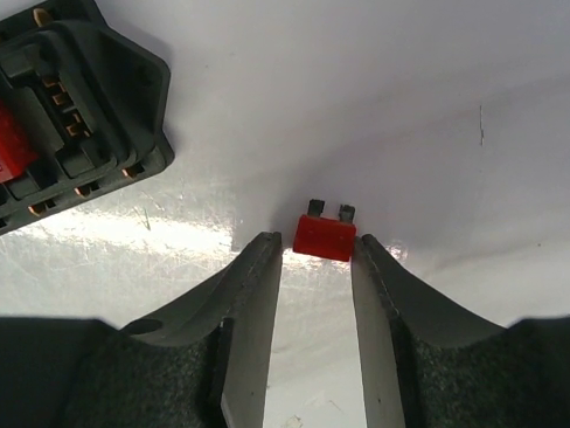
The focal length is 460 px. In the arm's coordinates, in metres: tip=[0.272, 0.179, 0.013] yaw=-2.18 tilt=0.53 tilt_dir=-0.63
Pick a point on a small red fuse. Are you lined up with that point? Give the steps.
Small red fuse: pixel (325, 237)
Spot straight below the gripper: (307, 243)
Gap right in the image ≈ 0.006 m
Gap up in the image ≈ 0.004 m
Image right, in the arm's axes = (cos(yaw), sin(yaw)) = (cos(-2.18), sin(-2.18)) = (-0.572, -0.820)
Image up, in the arm's axes = (-sin(yaw), cos(yaw)) = (0.820, -0.572)
Move = gap right * image right + gap up * image up = 0.006 * (-0.572, -0.820) + 0.004 * (0.820, -0.572) = (0.000, -0.007) m
New position = tip + move = (0.272, 0.179) + (0.000, -0.007) = (0.272, 0.172) m
Distance to move = sqrt(0.000^2 + (-0.007)^2) = 0.007 m
Lined up (within 0.02 m)? 0.007 < 0.02, so yes
